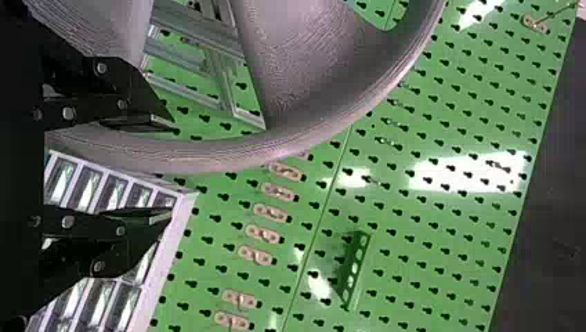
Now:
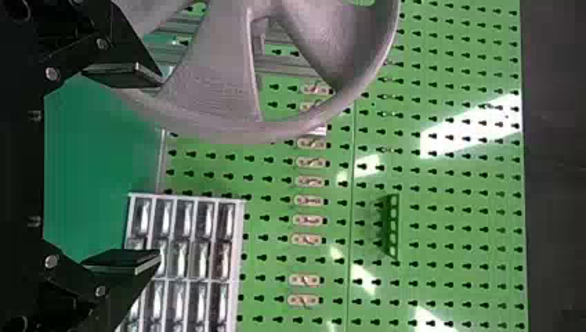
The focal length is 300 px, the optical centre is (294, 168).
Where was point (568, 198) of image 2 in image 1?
[547, 284]
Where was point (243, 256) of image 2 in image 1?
[178, 255]
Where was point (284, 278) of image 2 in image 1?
[217, 291]
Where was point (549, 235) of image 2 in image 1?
[515, 318]
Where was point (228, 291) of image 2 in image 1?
[139, 297]
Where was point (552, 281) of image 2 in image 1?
out of view
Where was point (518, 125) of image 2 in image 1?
[521, 193]
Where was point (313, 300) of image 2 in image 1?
[242, 324]
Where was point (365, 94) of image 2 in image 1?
[368, 113]
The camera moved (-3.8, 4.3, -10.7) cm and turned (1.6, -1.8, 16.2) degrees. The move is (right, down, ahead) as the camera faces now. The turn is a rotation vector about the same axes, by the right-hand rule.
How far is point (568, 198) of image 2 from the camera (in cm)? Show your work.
Match in image 1: (547, 284)
Lens distortion: small
With the camera's turn undone = (547, 284) rotated by (-1.6, 1.8, -16.2) degrees = (590, 217)
Shift in x = 590 − 568 = 22 px
Pixels from centre = 590 − 294 = 296 px
Depth = (focal length × move right − pixels from centre × move ahead) ÷ shift = (300 × (-3.8) − 296 × (-10.7)) ÷ 22 = (-1140 − (-3167.2)) ÷ 22 = 2027.2 ÷ 22 = 92.1 cm
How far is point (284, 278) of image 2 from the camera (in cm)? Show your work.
Match in image 1: (217, 291)
Lens distortion: small
With the camera's turn undone = (217, 291) rotated by (-1.6, 1.8, -16.2) degrees = (265, 316)
Shift in y = 316 − 278 = 38 px
Pixels from centre = 316 − 168 = 148 px
Depth = (focal length × move down − pixels from centre × move ahead) ÷ shift = (300 × 4.3 − 148 × (-10.7)) ÷ 38 = (1290 − (-1583.6)) ÷ 38 = 2873.6 ÷ 38 = 75.6 cm
